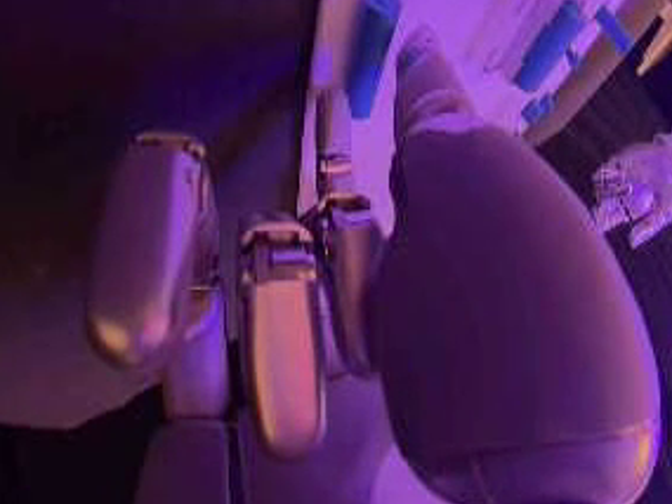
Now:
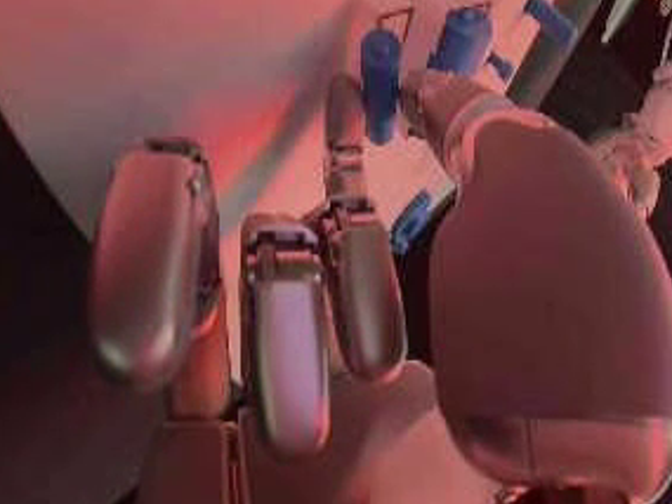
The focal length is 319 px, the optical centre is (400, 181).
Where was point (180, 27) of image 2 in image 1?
out of view
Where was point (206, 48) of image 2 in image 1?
out of view
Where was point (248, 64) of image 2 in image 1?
out of view
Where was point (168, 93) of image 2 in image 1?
out of view
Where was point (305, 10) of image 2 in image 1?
out of view
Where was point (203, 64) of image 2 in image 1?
out of view
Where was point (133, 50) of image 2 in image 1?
out of view
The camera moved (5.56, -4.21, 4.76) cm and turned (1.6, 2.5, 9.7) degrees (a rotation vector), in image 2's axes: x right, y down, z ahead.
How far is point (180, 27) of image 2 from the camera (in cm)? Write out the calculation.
Same point in image 1: out of view, so can't triangulate
Depth ~ 7.0 cm
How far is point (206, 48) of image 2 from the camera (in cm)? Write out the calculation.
Same point in image 1: out of view, so can't triangulate
Depth ~ 8.0 cm
